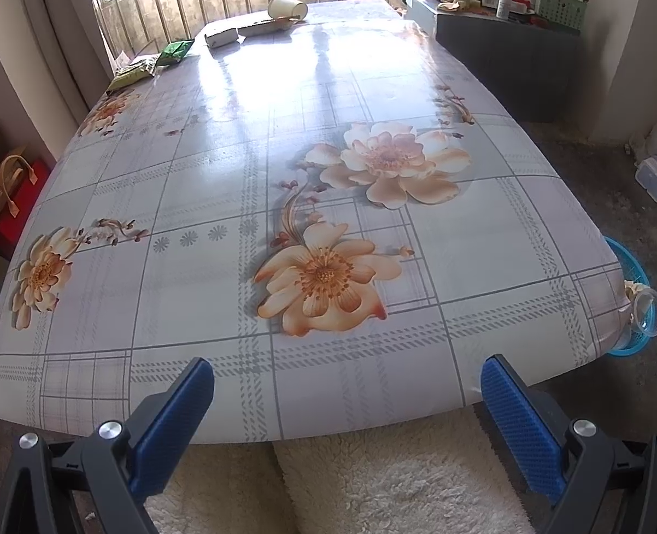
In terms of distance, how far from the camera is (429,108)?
300 mm

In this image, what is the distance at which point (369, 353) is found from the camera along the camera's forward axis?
0.179 m

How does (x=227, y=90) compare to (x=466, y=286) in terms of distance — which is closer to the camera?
(x=466, y=286)

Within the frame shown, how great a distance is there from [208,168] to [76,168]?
0.221 meters

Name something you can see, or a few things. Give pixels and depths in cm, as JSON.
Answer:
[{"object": "white box", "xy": [222, 36], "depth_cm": 46.3}, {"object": "tipped paper cup", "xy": [287, 6], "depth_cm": 61.8}, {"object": "flowered table", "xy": [216, 270], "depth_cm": 21.9}, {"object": "basket", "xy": [631, 344], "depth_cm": 39.1}]

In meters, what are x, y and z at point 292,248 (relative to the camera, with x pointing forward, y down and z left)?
(0.223, -0.012, 0.024)

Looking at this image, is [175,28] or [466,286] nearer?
[466,286]

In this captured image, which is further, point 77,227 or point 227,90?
point 227,90

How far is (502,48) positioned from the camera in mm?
784

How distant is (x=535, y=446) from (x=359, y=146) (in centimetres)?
25.8

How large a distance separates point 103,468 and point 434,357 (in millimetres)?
163

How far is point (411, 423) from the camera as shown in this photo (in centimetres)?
16.4

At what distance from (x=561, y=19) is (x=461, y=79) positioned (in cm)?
94.1

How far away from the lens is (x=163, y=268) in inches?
8.84

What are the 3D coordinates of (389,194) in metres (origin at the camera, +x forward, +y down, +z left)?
(0.241, -0.054, -0.044)

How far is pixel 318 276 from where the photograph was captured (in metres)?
0.209

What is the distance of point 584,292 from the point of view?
0.582 feet

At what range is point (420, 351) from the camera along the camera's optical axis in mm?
176
